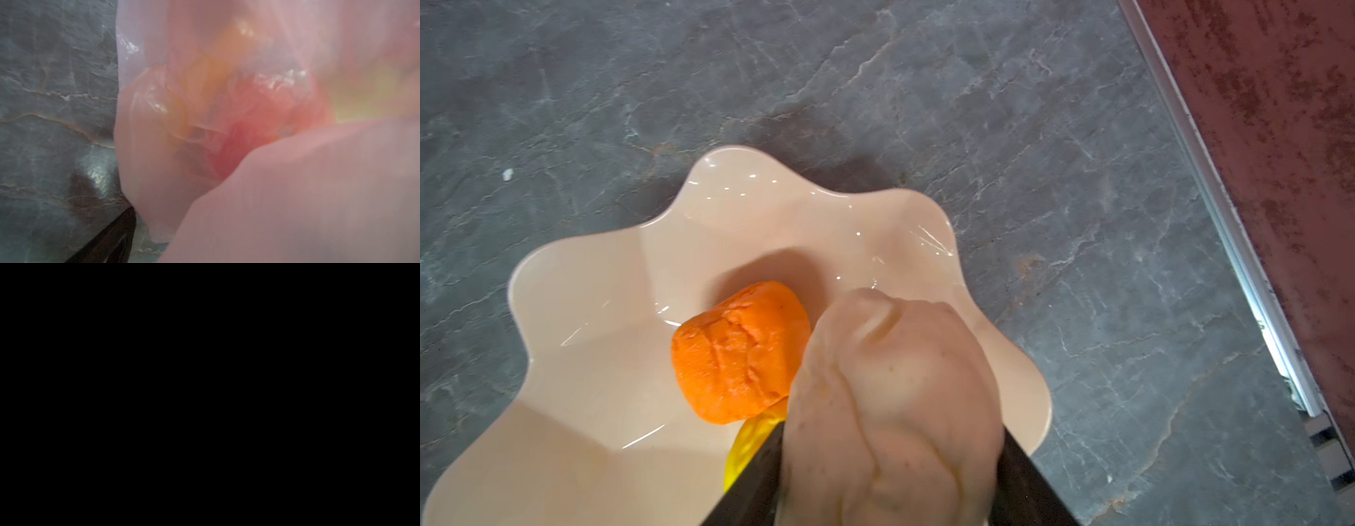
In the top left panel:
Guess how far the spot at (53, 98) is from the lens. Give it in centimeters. 9
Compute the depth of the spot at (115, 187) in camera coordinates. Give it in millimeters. 104
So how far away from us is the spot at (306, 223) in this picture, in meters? 0.08
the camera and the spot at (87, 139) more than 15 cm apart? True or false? False.
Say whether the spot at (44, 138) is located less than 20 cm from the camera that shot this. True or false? True.
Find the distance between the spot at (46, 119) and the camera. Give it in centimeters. 9
